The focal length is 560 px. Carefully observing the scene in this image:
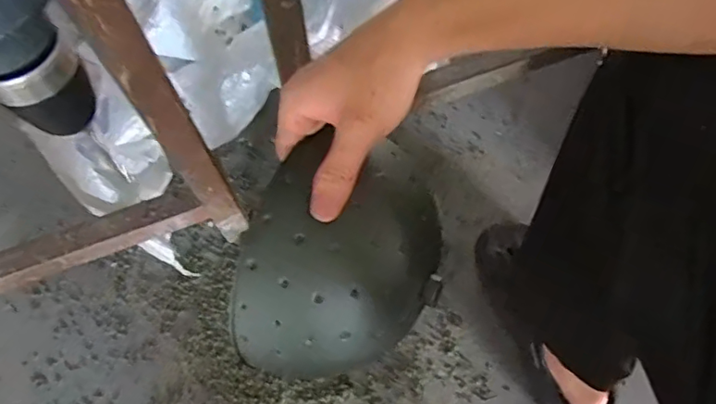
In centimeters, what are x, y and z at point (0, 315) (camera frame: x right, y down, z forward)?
(-51.8, 16.4, 80.7)

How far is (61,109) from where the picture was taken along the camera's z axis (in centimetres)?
26.7

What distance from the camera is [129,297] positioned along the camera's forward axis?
0.814 metres

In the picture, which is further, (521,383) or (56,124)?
(521,383)

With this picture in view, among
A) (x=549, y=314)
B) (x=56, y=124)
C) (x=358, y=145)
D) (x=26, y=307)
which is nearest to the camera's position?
(x=56, y=124)

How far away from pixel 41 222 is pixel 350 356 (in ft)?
2.363

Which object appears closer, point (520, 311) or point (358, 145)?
point (358, 145)

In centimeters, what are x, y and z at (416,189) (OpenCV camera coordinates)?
(4.3, -0.9, 40.9)

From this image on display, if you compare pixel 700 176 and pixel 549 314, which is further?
pixel 549 314

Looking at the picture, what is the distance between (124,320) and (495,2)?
0.694 metres

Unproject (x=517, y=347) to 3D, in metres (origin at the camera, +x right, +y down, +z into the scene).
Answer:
(0.217, 0.198, 0.758)

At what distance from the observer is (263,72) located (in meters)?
0.652

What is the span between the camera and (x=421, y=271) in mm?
402

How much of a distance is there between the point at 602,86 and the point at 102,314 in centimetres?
72.2

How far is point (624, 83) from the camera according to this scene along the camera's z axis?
40.3 centimetres

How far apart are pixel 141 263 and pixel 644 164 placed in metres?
0.692

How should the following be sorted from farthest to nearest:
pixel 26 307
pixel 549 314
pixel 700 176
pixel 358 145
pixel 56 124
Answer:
pixel 26 307, pixel 549 314, pixel 700 176, pixel 358 145, pixel 56 124

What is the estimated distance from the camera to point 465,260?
2.745ft

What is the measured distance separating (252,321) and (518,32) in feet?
0.804

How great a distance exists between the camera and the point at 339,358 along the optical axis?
37.7 centimetres

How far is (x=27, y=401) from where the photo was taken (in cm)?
75.8

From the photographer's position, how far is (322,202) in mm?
341
